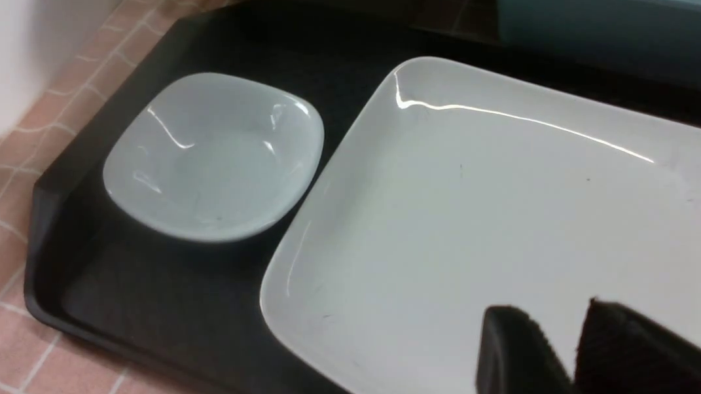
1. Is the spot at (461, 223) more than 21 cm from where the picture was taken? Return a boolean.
True
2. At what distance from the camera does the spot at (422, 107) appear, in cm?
42.1 cm.
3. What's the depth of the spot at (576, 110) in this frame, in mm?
404 mm.
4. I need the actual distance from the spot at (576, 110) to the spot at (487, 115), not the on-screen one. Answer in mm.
57 mm.
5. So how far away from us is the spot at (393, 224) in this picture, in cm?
37.6 cm.
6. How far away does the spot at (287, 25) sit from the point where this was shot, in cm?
48.2 cm.
